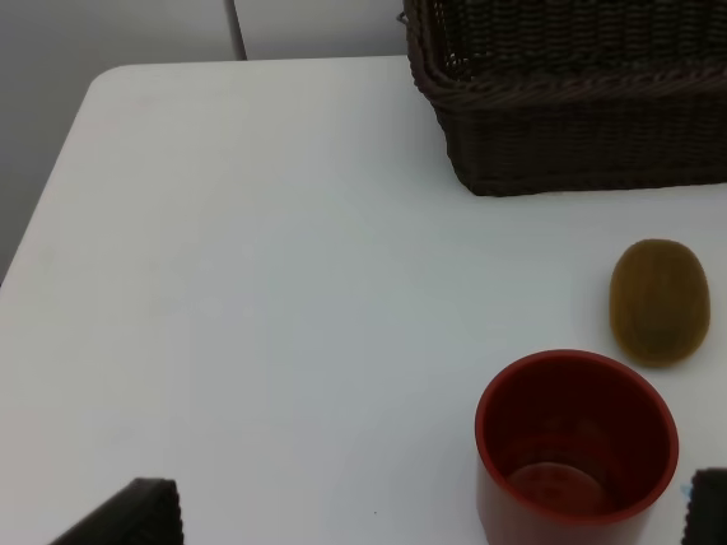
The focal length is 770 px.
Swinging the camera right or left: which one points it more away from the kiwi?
Left.
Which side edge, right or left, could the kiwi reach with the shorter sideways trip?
Right.
